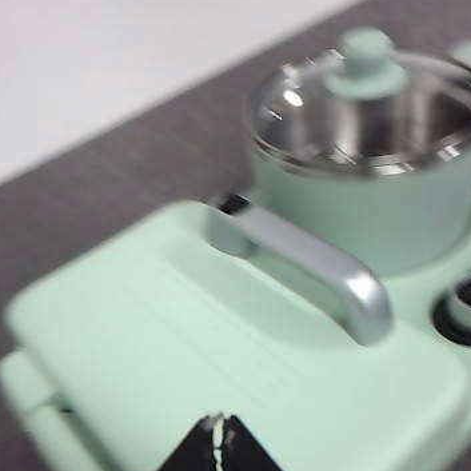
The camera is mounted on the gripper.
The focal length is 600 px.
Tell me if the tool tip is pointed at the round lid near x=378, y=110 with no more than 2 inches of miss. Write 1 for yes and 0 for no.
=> 0
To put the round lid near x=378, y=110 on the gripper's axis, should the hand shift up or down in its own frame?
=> up
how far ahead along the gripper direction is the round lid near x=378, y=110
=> 0.305 meters
